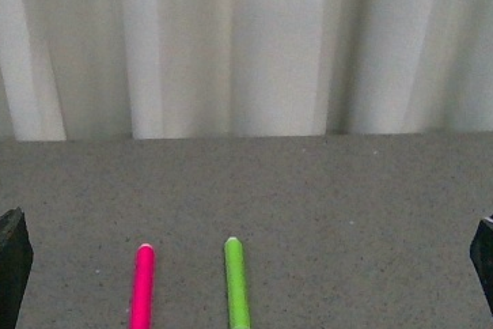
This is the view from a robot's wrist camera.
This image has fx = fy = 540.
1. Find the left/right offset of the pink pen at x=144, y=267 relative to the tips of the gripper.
I need to move sideways to line up with the pink pen, and the move is 5.4 cm left.
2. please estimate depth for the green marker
Measured from the camera, the green marker is 43.4 cm away.
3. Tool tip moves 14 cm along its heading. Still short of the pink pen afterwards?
yes
